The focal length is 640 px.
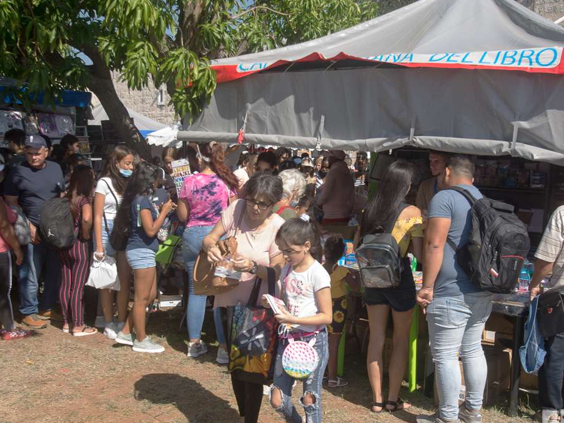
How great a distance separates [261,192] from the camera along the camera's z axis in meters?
3.72

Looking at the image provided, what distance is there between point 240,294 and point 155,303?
9.69 ft

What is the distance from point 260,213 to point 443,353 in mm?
1581

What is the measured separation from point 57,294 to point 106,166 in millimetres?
1769

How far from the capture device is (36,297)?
643 cm

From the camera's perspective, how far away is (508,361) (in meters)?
4.96

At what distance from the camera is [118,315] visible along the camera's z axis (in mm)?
6082

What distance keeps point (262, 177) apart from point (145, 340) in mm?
2662

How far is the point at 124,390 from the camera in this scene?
4896 millimetres

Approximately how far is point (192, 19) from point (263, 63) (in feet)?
8.23

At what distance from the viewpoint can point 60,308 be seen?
688 cm

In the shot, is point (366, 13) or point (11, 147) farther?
point (366, 13)

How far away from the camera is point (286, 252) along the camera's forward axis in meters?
3.52

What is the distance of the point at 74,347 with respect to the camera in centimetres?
584

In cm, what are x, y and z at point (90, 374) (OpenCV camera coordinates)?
(-157, 134, 521)

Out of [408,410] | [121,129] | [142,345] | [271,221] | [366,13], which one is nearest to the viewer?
[271,221]

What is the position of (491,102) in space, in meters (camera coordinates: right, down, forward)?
(1.55, -0.81, 4.84)

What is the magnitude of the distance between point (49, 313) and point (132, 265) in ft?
5.55

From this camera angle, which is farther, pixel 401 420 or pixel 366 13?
pixel 366 13

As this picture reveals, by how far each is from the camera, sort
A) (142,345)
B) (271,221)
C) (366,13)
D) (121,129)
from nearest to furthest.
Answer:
(271,221)
(142,345)
(121,129)
(366,13)

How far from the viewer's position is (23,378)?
5.09 metres

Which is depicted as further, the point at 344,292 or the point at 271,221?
the point at 344,292

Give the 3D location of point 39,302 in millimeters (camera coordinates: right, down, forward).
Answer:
(-2651, 990, 6945)
